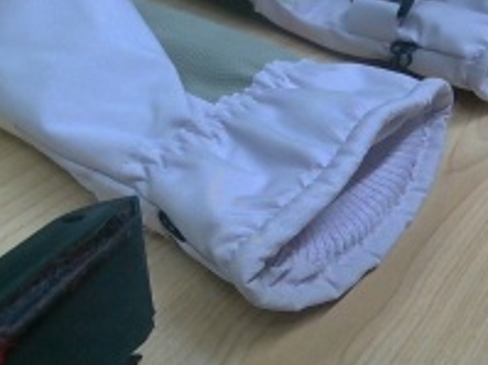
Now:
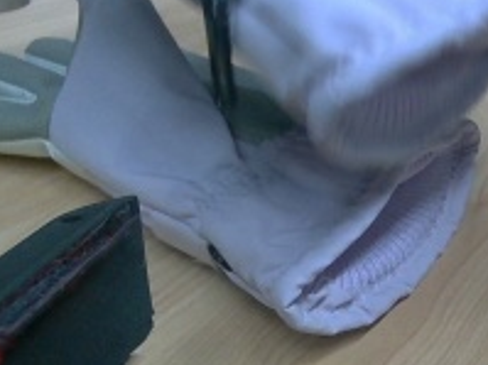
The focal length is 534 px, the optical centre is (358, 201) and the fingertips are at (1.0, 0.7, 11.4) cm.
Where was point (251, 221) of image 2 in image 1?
[206, 186]
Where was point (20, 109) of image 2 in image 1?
out of view
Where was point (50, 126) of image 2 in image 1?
out of view
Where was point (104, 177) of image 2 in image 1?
[38, 134]
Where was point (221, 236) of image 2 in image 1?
[173, 202]
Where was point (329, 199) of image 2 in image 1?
[293, 163]
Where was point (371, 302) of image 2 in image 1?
[338, 275]
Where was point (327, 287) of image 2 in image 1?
[291, 260]
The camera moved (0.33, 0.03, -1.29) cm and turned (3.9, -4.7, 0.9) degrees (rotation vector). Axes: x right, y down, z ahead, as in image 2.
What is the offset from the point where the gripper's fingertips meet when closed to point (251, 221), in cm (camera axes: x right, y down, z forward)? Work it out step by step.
In image 1: (206, 186)
Lens distortion: small
With the camera's turn undone = (206, 186) rotated by (-3.9, 4.7, -0.9) degrees = (252, 224)
Shift in y = 224 - 221 = 3 px, too small to triangulate
Depth by eye ~ 17.4 cm
Right of the camera = (x - centre x) * depth / focal length = (251 - 358) * 17.4 / 534 = -3.5 cm
Down from the camera = (y - centre y) * depth / focal length = (221 - 201) * 17.4 / 534 = 0.7 cm
Offset = (right, down, depth) - fingertips = (-3.5, 0.7, 17.4) - (1.0, 0.7, 11.4) = (-4.5, 0.0, 6.0) cm
Between the fingers? no
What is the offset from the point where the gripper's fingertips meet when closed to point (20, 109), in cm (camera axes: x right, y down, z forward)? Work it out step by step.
In image 1: out of view, so can't triangulate
Depth by eye ~ 22.2 cm
Right of the camera ~ -14.2 cm
Down from the camera ~ -3.9 cm
Offset = (right, down, depth) - fingertips = (-14.2, -3.9, 22.2) - (1.0, 0.7, 11.4) = (-15.2, -4.6, 10.8) cm
Between the fingers? no
